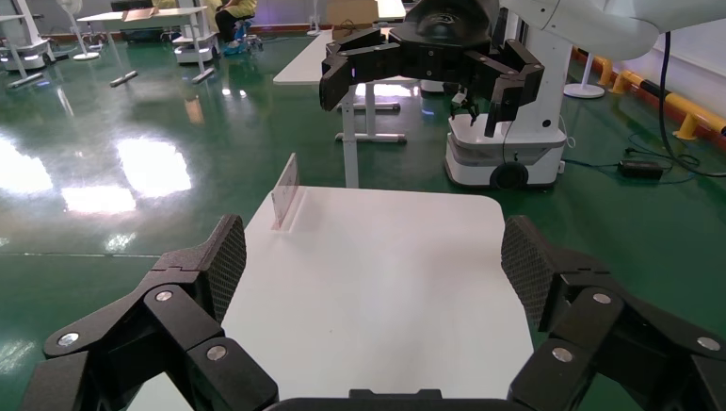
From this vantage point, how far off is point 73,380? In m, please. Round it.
0.08m.
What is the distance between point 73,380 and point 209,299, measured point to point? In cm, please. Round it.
4cm.
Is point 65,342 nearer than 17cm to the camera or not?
Yes.
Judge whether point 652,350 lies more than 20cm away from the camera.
No.
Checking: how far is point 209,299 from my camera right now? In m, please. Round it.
0.12m.
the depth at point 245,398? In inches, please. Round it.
3in.
